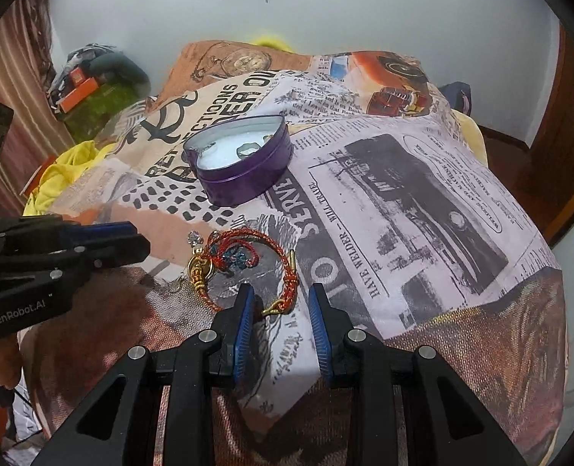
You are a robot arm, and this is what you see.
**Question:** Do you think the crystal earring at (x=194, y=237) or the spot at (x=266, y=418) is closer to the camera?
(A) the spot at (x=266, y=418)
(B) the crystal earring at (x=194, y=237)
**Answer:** (A) the spot at (x=266, y=418)

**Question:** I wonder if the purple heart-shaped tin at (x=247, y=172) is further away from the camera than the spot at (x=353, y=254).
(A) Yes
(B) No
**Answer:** (A) Yes

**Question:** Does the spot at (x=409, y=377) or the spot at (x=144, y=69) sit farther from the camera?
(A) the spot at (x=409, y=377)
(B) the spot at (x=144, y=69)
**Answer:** (B) the spot at (x=144, y=69)

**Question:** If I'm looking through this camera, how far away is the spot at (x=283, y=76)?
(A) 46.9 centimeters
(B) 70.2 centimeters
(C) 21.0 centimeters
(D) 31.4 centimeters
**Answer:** (D) 31.4 centimeters

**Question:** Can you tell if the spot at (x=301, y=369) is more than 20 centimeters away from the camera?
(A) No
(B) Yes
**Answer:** (A) No

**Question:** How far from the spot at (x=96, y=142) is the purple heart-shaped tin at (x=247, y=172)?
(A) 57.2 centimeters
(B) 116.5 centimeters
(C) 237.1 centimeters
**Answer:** (B) 116.5 centimeters

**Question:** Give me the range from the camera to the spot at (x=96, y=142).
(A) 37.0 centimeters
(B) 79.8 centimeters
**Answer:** (B) 79.8 centimeters

